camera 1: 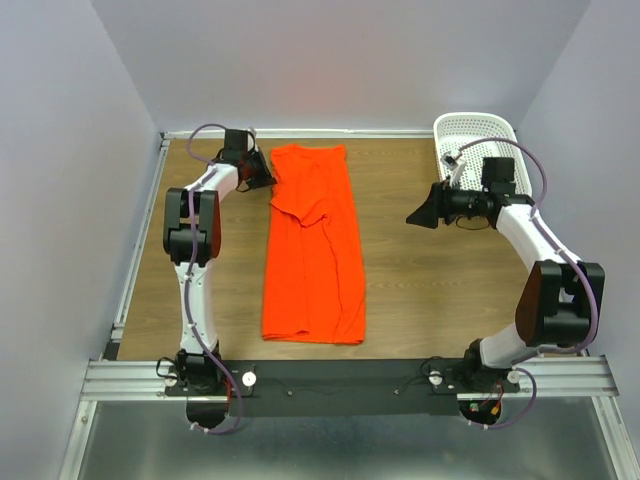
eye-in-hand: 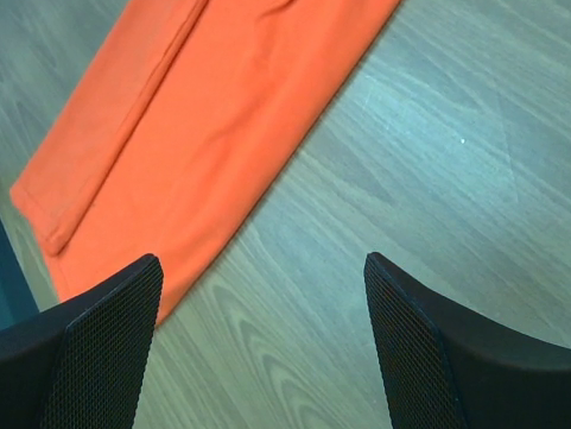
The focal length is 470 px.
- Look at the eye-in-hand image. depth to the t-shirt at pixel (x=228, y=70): 35.9 cm
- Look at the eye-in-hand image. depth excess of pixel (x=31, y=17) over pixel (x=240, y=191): 19.1 cm
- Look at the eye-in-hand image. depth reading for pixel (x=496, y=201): 25.5 cm
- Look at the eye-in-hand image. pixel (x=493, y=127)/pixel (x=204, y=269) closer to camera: pixel (x=493, y=127)
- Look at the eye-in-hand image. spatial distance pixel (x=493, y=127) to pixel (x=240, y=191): 17.3 cm
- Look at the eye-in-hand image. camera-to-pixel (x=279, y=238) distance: 32.3 cm
